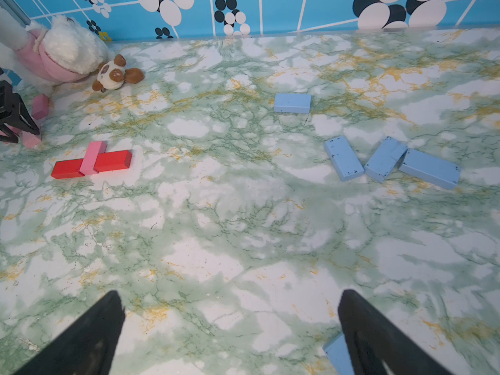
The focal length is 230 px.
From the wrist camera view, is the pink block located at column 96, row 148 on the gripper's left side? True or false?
True

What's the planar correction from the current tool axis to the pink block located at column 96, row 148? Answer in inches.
Left 9.6 in; down 2.4 in

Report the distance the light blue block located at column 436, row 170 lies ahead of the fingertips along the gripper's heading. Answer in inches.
8.0 in

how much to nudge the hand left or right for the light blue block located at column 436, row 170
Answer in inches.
Right 10.6 in

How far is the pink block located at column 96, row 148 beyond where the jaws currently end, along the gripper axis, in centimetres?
33.4 cm

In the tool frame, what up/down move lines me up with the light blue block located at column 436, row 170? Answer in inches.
Down 1.5 in

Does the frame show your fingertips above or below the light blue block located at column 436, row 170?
Below

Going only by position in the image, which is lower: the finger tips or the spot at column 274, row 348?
The spot at column 274, row 348

